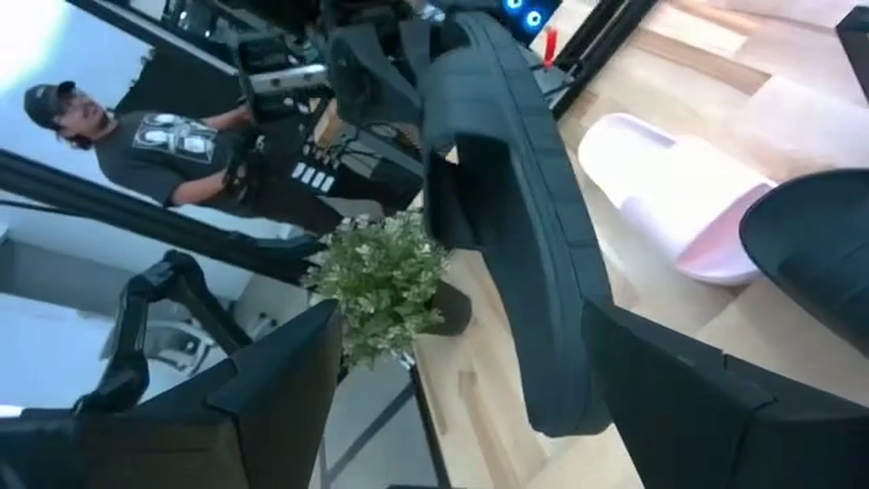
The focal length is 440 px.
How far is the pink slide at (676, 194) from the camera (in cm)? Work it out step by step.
Physical size ≈ 9.4 cm
Opposite edges: (650, 239), (708, 143)
Apparent size = √((708 - 650)² + (239 - 143)²) = 112 px
Distance = focal length · physical size / apparent size = 440 · 9.4 / 112 = 36.9 cm
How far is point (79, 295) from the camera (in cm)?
366.1
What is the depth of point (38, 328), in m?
3.302
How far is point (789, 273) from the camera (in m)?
0.260
